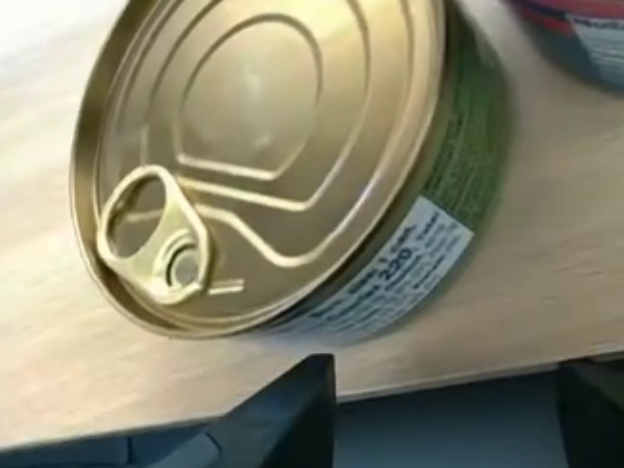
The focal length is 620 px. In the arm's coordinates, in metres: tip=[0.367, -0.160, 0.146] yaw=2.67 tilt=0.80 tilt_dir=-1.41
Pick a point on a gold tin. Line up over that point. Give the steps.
Gold tin: pixel (329, 251)
Spot straight below the gripper: (486, 382)
Offset right in the image ~ -0.011 m
Offset up in the image ~ 0.019 m
Image right, in the arm's axes = (cos(yaw), sin(yaw)) = (cos(2.67), sin(2.67)) = (-0.891, 0.454)
Image up, in the arm's axes = (-sin(yaw), cos(yaw)) = (-0.454, -0.891)
Move = offset right * image right + offset up * image up = -0.011 * (-0.891, 0.454) + 0.019 * (-0.454, -0.891) = (0.001, -0.022) m
Target = tip + move = (0.367, -0.160) + (0.001, -0.022) = (0.368, -0.182) m
Distance to move = sqrt(0.001**2 + (-0.022)**2) = 0.022 m
Lined up before the move (within 0.02 m)? 0.022 >= 0.02, so no
